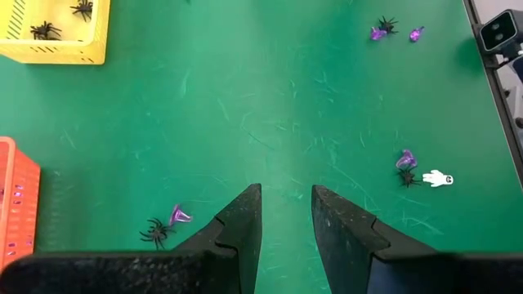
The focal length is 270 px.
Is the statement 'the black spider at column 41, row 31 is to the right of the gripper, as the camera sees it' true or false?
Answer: false
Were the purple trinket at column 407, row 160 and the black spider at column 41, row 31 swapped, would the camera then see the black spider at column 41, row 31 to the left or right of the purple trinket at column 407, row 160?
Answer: right
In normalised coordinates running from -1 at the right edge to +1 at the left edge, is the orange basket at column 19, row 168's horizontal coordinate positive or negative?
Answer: positive
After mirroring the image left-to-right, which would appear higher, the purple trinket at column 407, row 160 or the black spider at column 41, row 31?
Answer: the black spider
